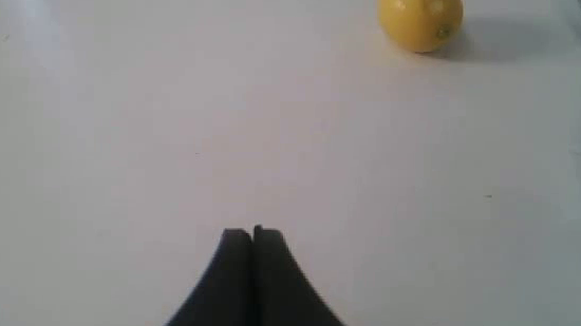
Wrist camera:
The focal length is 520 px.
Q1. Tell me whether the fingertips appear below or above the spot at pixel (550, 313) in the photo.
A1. above

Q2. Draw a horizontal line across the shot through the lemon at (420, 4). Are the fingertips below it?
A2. yes

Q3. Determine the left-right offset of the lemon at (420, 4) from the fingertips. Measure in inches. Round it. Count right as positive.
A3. 5

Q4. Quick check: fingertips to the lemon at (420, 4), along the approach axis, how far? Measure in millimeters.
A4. 280

